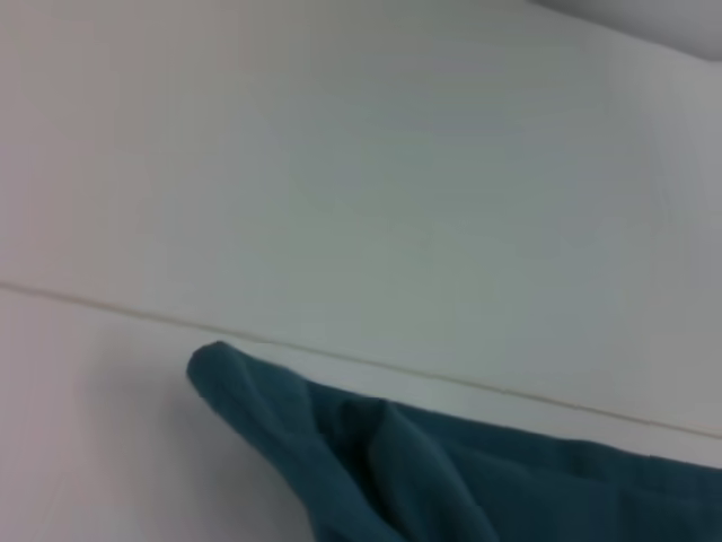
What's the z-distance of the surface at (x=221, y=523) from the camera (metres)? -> 0.238 m
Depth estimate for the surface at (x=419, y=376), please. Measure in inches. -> 12.4 in
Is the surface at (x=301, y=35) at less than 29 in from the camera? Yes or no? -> yes
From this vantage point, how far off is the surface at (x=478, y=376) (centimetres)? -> 32.4 cm
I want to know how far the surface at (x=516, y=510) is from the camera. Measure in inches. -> 10.7 in
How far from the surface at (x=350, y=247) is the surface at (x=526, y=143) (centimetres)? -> 21.6 cm
